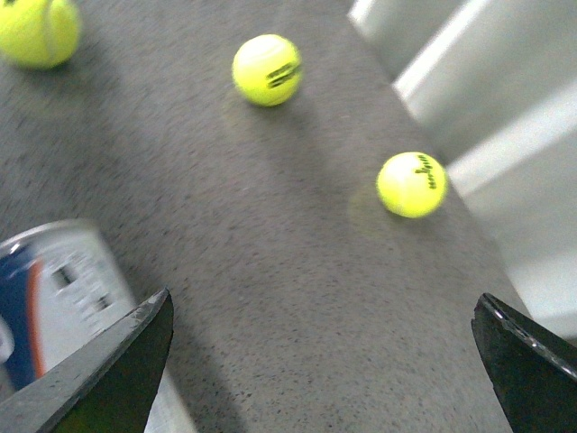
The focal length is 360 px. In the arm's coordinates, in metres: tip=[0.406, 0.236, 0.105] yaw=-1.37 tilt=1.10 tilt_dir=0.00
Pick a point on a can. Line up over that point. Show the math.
Can: at (65, 292)
Spot straight below the gripper: (195, 383)
Error right in the picture ≈ -0.089 m
Error up in the picture ≈ 0.035 m
Picture right, in the arm's axes = (cos(yaw), sin(yaw)) = (cos(-1.37), sin(-1.37)) = (0.199, -0.980)
Picture up, in the arm's axes = (-sin(yaw), cos(yaw)) = (0.980, 0.199)
Move = error right · picture right + error up · picture up = -0.089 · (0.199, -0.980) + 0.035 · (0.980, 0.199) = (0.017, 0.094) m
Target = tip + move = (0.406, 0.236) + (0.017, 0.094) = (0.423, 0.330) m
Length of the move = √(0.017² + 0.094²) = 0.096 m
Lined up before moving (within 0.02 m)? 0.096 ≥ 0.02, so no
